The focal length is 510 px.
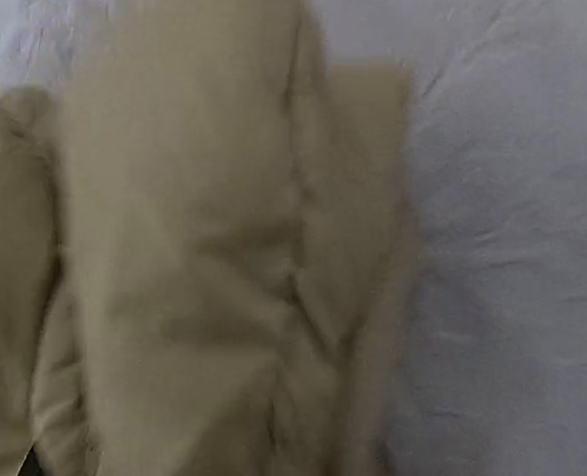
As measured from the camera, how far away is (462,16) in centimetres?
12.3

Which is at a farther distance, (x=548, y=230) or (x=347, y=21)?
(x=347, y=21)

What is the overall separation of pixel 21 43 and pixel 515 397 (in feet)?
1.16

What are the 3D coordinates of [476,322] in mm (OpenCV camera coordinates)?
(45, 18, 117)

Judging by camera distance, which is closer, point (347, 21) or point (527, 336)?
point (527, 336)

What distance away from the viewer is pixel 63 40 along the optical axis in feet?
0.88

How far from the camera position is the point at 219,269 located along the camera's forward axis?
0.319 ft

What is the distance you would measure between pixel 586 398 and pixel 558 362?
11 mm

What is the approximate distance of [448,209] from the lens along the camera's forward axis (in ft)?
0.41

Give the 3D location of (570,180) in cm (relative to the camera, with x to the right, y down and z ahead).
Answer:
(6.6, -1.6, 10.8)

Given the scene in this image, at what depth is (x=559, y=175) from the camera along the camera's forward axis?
110mm

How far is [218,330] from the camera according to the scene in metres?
0.10

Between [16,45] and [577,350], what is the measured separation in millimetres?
369

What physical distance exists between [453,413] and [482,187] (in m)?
0.06

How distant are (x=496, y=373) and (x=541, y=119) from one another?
6.1cm

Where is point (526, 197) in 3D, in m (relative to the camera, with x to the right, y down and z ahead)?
(0.057, -0.012, 0.115)

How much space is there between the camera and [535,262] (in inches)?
4.40

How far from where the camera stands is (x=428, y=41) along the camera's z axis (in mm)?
129

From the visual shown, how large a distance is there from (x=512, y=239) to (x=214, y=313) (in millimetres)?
73

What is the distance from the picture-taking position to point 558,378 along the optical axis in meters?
0.10
